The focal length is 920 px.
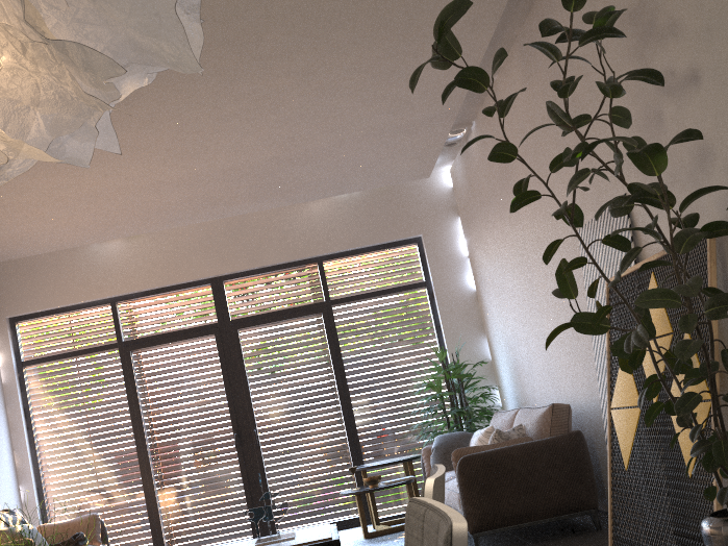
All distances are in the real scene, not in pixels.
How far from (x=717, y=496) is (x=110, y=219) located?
6499mm

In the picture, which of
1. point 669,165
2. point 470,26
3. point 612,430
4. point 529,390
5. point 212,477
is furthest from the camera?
point 212,477

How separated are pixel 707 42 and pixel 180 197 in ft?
17.8

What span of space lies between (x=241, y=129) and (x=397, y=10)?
1892 millimetres

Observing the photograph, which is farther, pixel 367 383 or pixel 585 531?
pixel 367 383

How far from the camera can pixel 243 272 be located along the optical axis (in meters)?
9.98

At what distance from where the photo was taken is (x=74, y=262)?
9798mm

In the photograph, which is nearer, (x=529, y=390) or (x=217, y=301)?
(x=529, y=390)

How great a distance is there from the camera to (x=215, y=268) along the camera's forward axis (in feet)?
32.4

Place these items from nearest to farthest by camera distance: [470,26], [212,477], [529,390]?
1. [470,26]
2. [529,390]
3. [212,477]

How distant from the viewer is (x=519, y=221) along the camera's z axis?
7.74m

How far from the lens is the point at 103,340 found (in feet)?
32.3

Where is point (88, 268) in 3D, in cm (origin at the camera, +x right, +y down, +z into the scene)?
(-297, -5, 979)

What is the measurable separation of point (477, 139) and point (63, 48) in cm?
332

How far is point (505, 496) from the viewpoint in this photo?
6.29m

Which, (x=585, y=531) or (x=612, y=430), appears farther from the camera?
(x=585, y=531)

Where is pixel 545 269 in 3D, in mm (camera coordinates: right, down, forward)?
(1399, -23, 7237)

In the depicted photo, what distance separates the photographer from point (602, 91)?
3875mm

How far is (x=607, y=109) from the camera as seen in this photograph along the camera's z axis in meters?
5.40

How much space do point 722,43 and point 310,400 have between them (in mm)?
6609

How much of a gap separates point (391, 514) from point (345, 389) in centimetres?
141

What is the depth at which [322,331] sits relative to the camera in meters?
9.99

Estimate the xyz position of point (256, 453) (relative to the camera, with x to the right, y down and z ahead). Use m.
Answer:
(-1.14, 1.92, 9.64)
